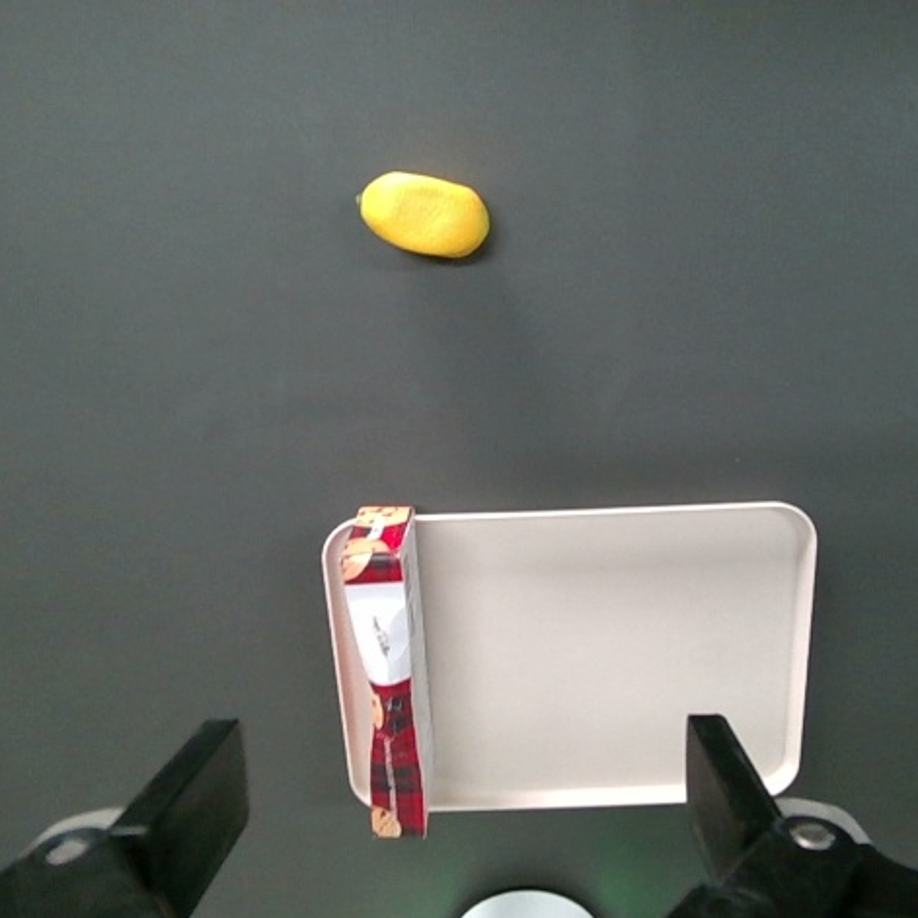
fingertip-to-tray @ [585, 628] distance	0.449 m.
